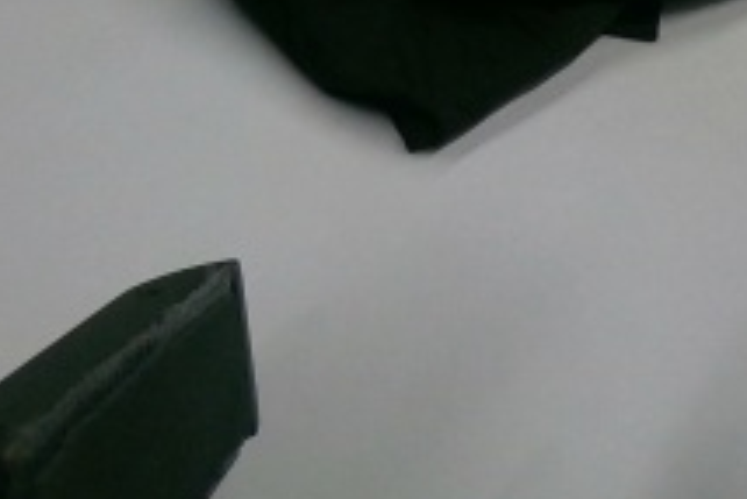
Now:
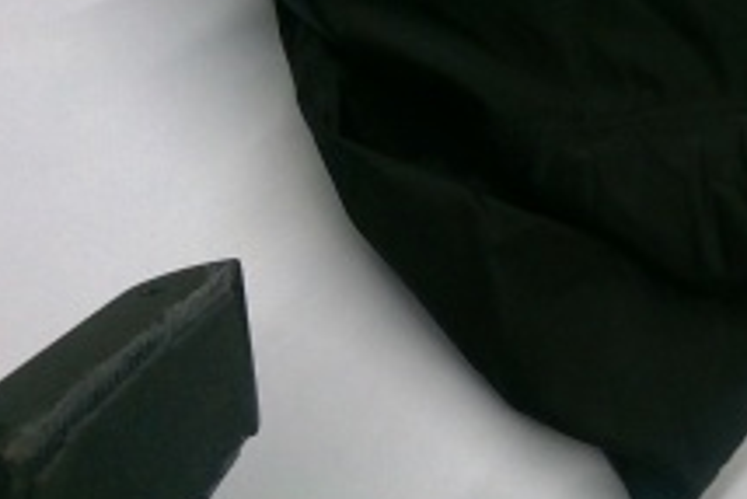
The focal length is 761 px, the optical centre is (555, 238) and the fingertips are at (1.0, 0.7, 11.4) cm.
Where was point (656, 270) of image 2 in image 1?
out of view
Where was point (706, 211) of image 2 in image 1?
out of view
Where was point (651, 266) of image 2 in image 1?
out of view
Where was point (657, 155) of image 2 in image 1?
out of view
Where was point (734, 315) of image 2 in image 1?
[488, 20]
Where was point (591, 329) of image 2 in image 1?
[376, 24]
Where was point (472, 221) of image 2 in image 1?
out of view
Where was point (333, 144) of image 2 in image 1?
out of view
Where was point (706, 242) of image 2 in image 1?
out of view
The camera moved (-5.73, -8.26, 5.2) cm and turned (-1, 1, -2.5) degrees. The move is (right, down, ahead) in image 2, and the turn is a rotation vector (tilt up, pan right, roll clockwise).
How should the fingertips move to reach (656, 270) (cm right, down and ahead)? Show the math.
Match in image 1: out of view, so can't triangulate
Estimated depth ≈ 15.7 cm
Right of the camera = (x - centre x) * depth / focal length = (656 - 555) * 15.7 / 761 = 2.1 cm
Down from the camera = (y - centre y) * depth / focal length = (270 - 238) * 15.7 / 761 = 0.7 cm
From the fingertips = (right, down, depth) - fingertips = (2.1, 0.7, 15.7) - (1.0, 0.7, 11.4) = (1.1, 0.0, 4.3) cm
Would closing now pinch that exact spot? no
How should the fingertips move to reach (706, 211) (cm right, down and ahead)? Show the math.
Match in image 1: out of view, so can't triangulate
Estimated depth ≈ 15.5 cm
Right of the camera = (x - centre x) * depth / focal length = (706 - 555) * 15.5 / 761 = 3.1 cm
Down from the camera = (y - centre y) * depth / focal length = (211 - 238) * 15.5 / 761 = -0.5 cm
From the fingertips = (right, down, depth) - fingertips = (3.1, -0.5, 15.5) - (1.0, 0.7, 11.4) = (2.1, -1.2, 4.1) cm
Would closing now pinch that exact spot? no
